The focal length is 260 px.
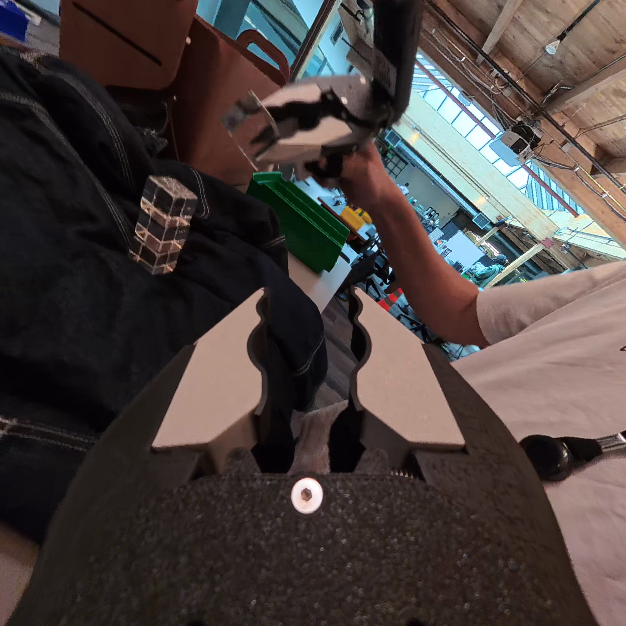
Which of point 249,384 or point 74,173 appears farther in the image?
point 74,173

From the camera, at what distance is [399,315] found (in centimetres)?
422.3

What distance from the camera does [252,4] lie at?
4647 mm

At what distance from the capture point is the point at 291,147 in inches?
9.91

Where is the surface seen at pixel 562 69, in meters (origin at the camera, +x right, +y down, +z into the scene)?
(3.131, -3.057, 3.299)

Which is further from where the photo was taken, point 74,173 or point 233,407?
point 74,173

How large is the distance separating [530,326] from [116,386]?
46.1 centimetres

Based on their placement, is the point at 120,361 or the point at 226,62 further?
the point at 226,62

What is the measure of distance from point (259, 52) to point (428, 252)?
5308 millimetres

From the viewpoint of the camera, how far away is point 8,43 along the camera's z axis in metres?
1.143

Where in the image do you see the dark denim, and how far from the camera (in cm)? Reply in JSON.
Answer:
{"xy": [84, 305], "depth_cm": 22.7}

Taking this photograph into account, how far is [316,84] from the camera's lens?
0.919 feet

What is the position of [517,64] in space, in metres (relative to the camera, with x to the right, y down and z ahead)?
(2.935, -3.571, 3.768)

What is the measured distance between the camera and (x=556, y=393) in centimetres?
23.4

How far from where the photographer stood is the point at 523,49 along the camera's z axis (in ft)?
11.371

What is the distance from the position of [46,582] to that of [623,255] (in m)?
6.855

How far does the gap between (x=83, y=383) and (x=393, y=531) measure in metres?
0.239

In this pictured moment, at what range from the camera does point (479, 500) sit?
53 millimetres
